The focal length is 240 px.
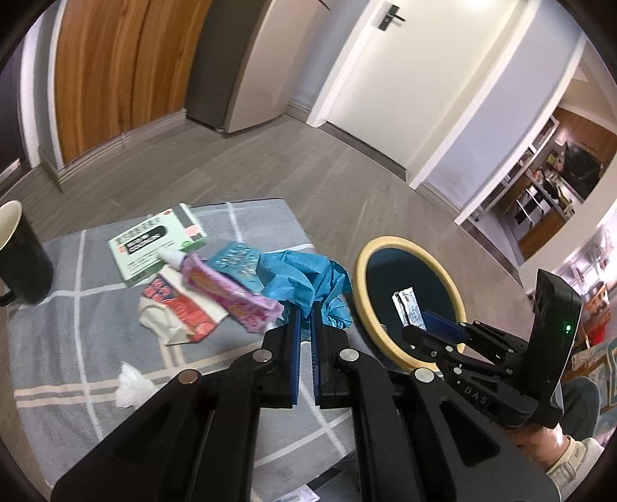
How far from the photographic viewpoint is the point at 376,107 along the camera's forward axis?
52.88 inches

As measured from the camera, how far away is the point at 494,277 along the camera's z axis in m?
1.197

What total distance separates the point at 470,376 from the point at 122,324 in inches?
13.31

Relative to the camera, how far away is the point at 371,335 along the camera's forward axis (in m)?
0.292

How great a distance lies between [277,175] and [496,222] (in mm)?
2673

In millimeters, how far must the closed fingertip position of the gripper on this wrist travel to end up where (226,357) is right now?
160

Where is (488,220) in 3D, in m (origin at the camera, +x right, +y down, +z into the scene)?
(1.910, -0.340, 1.930)

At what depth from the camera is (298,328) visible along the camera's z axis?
97 mm

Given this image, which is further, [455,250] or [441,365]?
[455,250]

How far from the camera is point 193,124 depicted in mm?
896

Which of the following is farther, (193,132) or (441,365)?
(193,132)

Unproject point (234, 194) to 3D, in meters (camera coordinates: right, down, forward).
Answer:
(-0.229, -0.189, 0.726)

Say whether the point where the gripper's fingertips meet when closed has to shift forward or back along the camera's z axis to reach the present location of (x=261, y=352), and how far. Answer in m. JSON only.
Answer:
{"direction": "back", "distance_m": 0.051}

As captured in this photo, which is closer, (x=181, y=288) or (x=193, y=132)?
(x=181, y=288)

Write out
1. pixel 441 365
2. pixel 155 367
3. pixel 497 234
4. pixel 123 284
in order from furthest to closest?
1. pixel 497 234
2. pixel 123 284
3. pixel 155 367
4. pixel 441 365

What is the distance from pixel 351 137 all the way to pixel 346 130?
0.084 meters

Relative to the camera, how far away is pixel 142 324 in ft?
0.711

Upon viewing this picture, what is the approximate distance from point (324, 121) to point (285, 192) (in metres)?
0.980

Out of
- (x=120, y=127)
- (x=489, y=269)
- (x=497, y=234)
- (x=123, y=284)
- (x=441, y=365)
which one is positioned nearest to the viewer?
(x=441, y=365)

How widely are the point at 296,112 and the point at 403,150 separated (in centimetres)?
79.0

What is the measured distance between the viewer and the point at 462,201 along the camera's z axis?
129.4 cm

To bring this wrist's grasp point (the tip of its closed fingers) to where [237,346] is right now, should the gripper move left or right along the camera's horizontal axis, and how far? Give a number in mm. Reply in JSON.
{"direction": "left", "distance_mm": 77}

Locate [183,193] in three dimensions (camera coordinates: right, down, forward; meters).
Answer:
(-0.377, -0.184, 0.646)

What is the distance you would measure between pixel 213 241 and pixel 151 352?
0.174m

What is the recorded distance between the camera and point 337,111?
1.454 m

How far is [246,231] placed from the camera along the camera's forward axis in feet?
1.147

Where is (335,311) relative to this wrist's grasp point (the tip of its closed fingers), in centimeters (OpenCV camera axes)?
(1.7, -0.1, 0.3)
